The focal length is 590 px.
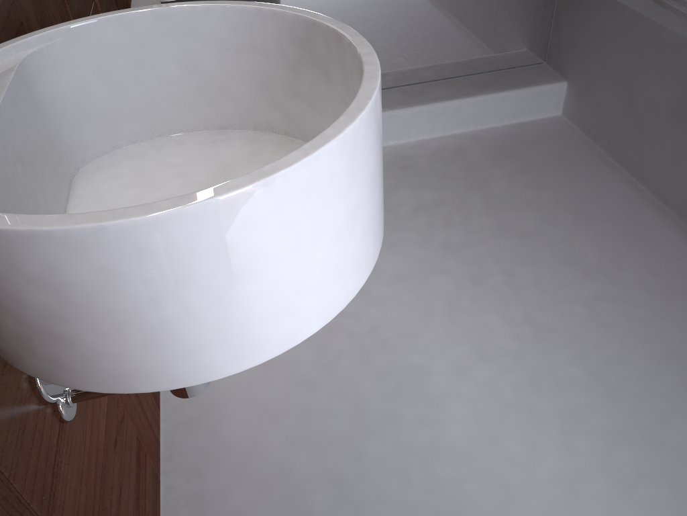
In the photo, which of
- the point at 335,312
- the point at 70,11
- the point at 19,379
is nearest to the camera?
the point at 335,312

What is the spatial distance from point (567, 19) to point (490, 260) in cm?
99

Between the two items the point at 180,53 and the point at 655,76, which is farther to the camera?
the point at 655,76

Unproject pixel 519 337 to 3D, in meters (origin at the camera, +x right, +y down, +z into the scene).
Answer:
(0.41, 0.19, 1.40)

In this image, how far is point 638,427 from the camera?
1201 millimetres

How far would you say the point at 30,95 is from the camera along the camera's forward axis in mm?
608

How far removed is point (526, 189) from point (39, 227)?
1.67 m

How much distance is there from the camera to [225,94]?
2.39ft

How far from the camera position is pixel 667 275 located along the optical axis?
152 cm

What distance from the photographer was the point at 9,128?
534 millimetres

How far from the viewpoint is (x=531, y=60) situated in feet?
7.20

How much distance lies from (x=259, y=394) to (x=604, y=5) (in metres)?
1.54

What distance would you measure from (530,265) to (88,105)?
121 cm

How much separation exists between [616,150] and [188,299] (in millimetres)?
1823

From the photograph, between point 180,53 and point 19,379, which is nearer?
point 19,379

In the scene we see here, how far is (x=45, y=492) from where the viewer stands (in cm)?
65

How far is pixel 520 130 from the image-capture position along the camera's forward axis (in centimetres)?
211

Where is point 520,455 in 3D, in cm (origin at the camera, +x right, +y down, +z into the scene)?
(35, 39, 117)

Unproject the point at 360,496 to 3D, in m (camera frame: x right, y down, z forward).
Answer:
(0.03, 0.45, 1.13)

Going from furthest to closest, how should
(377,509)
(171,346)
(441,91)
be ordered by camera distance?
(441,91) > (377,509) > (171,346)

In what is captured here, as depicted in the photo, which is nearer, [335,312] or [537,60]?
[335,312]

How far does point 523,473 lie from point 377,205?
82 cm

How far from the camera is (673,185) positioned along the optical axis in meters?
1.68
